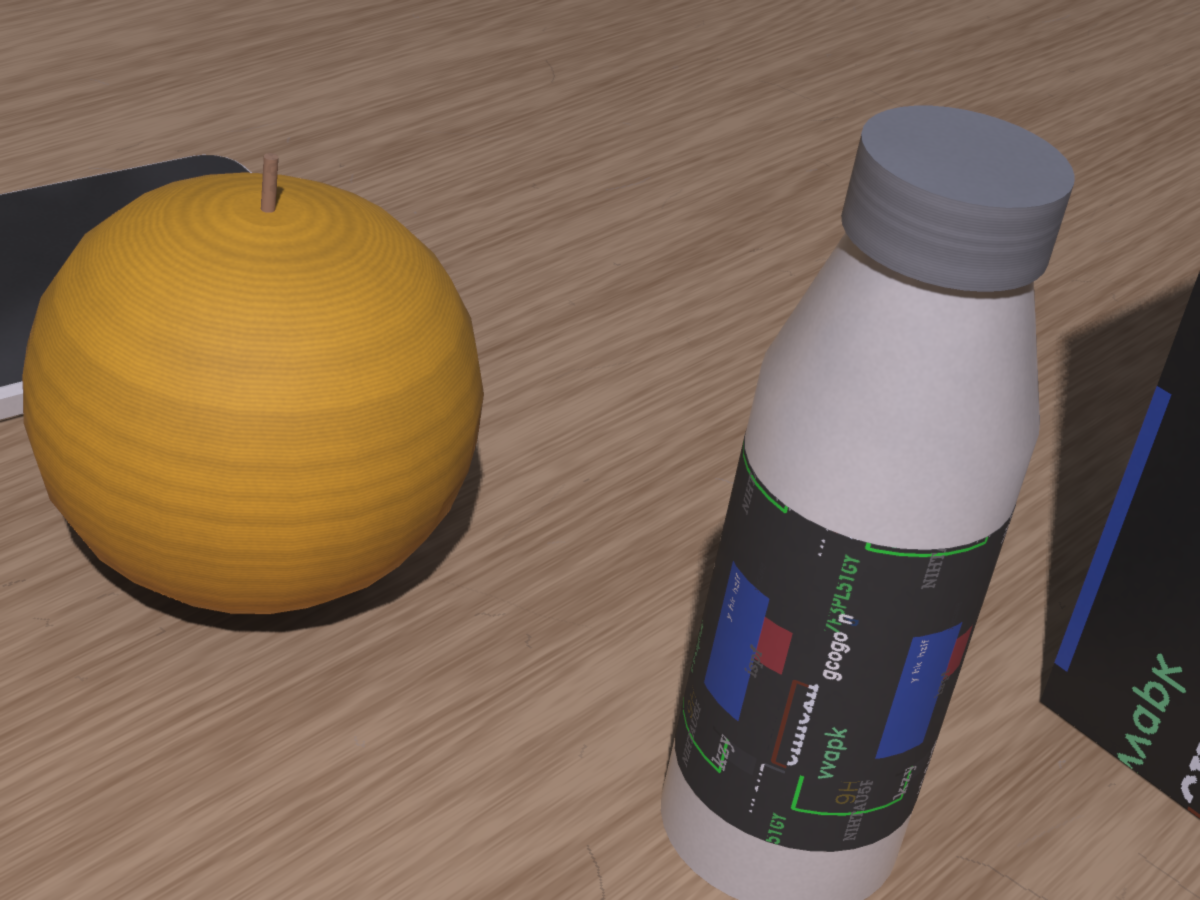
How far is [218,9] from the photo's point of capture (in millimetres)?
593

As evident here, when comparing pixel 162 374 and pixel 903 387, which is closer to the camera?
pixel 903 387

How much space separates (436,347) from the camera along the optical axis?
0.346 metres

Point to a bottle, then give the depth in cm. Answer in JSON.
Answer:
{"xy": [867, 512], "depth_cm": 28.6}

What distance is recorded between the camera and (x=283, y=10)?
599mm

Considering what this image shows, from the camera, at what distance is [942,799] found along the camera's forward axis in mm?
361

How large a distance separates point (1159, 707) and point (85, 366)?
0.659 feet

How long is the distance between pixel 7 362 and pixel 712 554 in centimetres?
15.2

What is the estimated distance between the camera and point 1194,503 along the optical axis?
0.346m

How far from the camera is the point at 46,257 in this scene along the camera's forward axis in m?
0.451

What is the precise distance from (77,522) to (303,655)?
0.049 meters

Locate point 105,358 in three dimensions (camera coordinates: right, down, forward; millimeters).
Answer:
(-82, -15, 331)

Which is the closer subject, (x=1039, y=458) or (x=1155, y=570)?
(x=1155, y=570)

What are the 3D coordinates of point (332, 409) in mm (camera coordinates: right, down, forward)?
(-44, -7, 331)

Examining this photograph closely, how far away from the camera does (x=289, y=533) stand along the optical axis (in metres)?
0.336

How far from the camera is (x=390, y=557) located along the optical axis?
35.5 cm

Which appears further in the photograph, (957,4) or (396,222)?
(957,4)

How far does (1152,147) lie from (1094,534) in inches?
8.50
